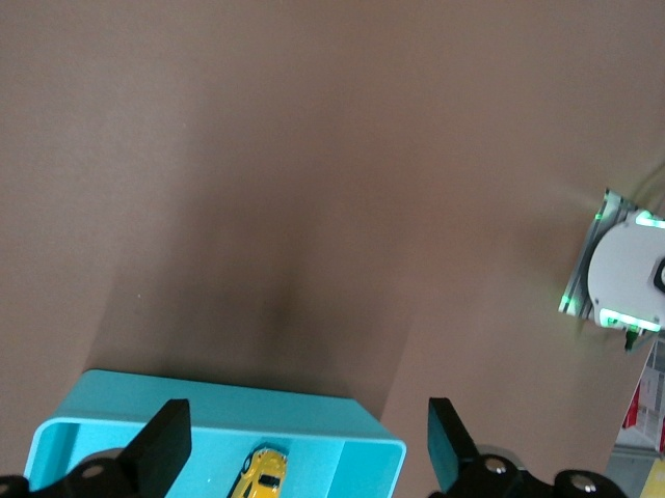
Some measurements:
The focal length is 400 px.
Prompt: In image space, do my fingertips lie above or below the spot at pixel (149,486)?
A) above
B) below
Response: A)

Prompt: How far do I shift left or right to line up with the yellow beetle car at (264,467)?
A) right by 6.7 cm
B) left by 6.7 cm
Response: B)

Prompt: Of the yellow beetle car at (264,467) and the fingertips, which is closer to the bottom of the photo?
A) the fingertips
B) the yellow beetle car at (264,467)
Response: B)

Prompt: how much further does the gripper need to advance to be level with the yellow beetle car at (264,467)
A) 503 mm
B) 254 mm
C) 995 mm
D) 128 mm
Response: B)

